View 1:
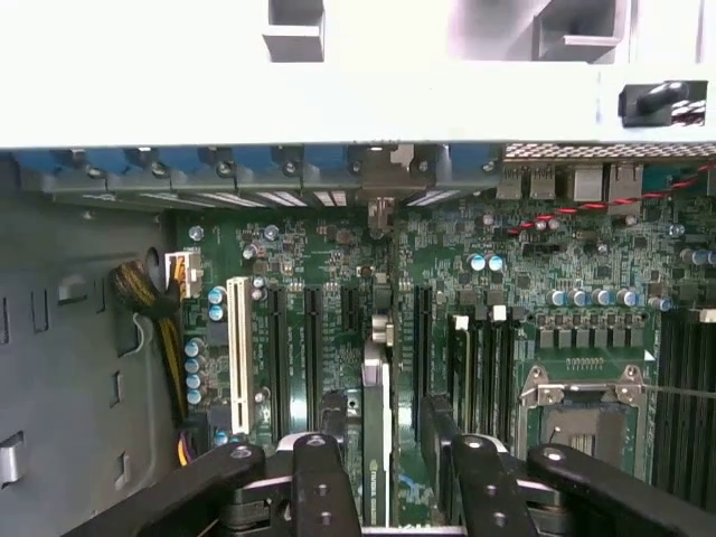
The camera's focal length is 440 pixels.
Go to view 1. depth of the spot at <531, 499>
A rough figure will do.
9 centimeters

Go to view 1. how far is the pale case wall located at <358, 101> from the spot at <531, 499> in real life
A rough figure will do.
9 centimeters

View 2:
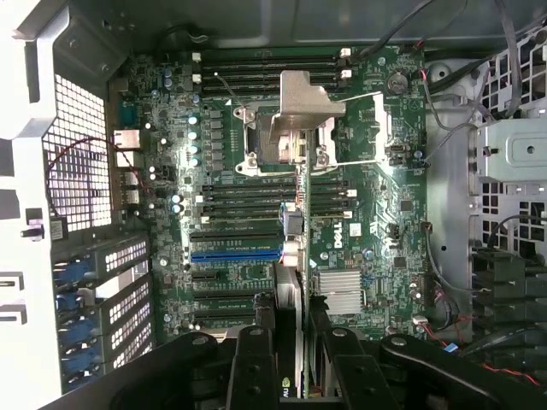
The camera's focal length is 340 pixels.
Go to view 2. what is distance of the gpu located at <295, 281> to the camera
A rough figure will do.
15 centimeters

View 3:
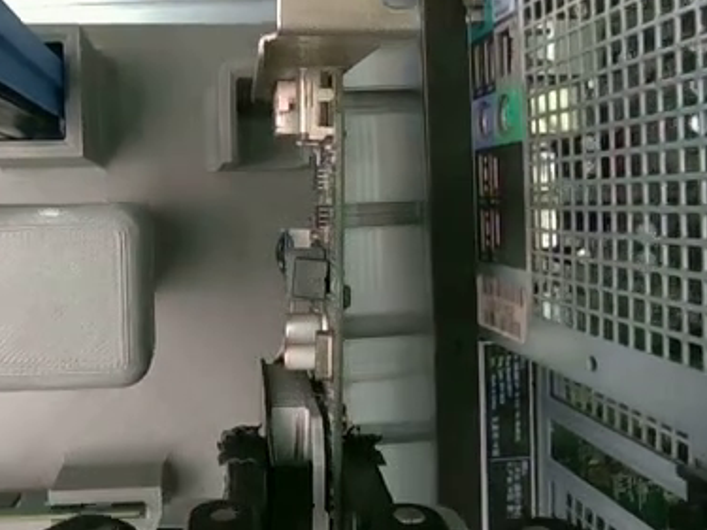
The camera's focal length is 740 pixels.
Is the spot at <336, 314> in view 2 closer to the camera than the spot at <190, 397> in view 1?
no

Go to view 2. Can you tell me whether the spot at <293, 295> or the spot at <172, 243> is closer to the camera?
the spot at <293, 295>

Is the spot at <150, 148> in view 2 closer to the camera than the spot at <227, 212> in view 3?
no

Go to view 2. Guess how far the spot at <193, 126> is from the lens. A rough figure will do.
34 centimeters

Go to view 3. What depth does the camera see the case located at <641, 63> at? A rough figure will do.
16 centimeters

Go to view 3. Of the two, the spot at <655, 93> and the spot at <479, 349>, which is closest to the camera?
the spot at <655, 93>

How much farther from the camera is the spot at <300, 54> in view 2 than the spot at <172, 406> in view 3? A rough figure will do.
8 centimeters

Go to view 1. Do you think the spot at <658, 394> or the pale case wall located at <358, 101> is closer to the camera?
the pale case wall located at <358, 101>

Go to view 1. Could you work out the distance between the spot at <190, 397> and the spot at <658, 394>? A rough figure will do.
27 centimeters

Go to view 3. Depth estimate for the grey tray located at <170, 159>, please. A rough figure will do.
25 centimeters

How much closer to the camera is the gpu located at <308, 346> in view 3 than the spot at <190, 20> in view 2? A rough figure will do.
13 centimeters

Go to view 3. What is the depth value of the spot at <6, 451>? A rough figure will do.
24 centimeters

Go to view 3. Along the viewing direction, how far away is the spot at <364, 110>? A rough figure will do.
26 centimeters

